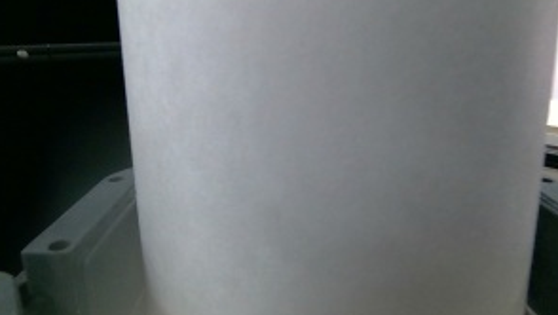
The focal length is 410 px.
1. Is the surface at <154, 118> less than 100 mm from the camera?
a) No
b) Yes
b
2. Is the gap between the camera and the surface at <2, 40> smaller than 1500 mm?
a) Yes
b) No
a
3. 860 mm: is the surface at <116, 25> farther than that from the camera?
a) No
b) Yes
b
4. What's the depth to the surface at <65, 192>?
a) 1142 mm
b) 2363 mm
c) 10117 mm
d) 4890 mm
a
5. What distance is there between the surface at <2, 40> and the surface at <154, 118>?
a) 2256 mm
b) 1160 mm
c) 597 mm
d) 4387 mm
b
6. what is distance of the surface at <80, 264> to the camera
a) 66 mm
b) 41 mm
a
